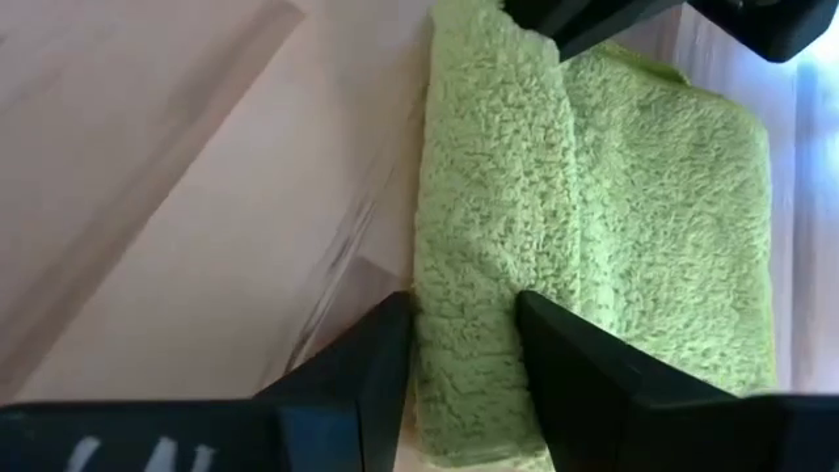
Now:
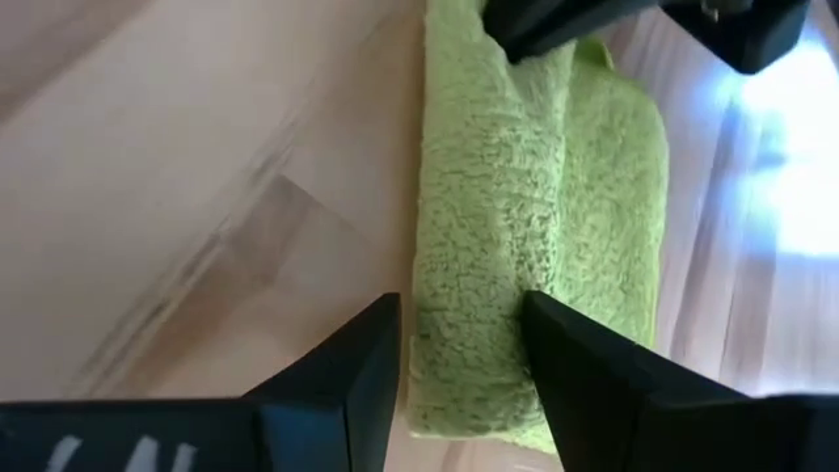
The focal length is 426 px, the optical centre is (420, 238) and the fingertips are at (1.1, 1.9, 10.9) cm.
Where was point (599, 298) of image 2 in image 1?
[714, 319]
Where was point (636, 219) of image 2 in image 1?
[740, 233]
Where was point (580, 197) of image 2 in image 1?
[677, 216]
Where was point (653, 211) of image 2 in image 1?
[758, 222]
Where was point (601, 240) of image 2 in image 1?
[705, 259]
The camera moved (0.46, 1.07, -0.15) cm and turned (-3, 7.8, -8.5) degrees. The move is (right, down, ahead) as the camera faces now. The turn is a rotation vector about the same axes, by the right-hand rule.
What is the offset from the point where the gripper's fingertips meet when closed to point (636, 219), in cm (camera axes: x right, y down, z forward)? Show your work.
In image 1: (740, 233)
Lens distortion: small
Without the rotation = (740, 233) rotated by (3, -7.8, 8.5) degrees = (656, 251)
Shift in y = 251 - 219 = 32 px
Pixels from centre = 251 - 238 = 13 px
Depth = (focal length * move down - pixels from centre * move ahead) / shift = (426 * 1.07 - 13 * (-0.15)) / 32 = (455.82 - (-1.95)) / 32 = 457.77 / 32 = 14.3 cm
Right of the camera = (x - centre x) * depth / focal length = (636 - 420) * 14.3 / 426 = 7.3 cm
Down from the camera = (y - centre y) * depth / focal length = (219 - 238) * 14.3 / 426 = -0.6 cm
Offset = (right, down, depth) - fingertips = (7.3, -0.6, 14.3) - (1.1, 1.9, 10.9) = (6.2, -2.5, 3.4) cm
Would the fingertips close on that exact spot? no
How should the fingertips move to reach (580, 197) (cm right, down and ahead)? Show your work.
In image 1: (677, 216)
Lens distortion: small
Without the rotation = (677, 216) rotated by (3, -7.8, 8.5) degrees = (606, 228)
Shift in y = 228 - 197 = 31 px
Pixels from centre = 228 - 238 = -10 px
Depth = (focal length * move down - pixels from centre * move ahead) / shift = (426 * 1.07 - (-10) * (-0.15)) / 31 = (455.82 - 1.5) / 31 = 454.32 / 31 = 14.7 cm
Right of the camera = (x - centre x) * depth / focal length = (580 - 420) * 14.7 / 426 = 5.5 cm
Down from the camera = (y - centre y) * depth / focal length = (197 - 238) * 14.7 / 426 = -1.4 cm
Offset = (right, down, depth) - fingertips = (5.5, -1.4, 14.7) - (1.1, 1.9, 10.9) = (4.4, -3.3, 3.8) cm
Would the fingertips close on that exact spot? no
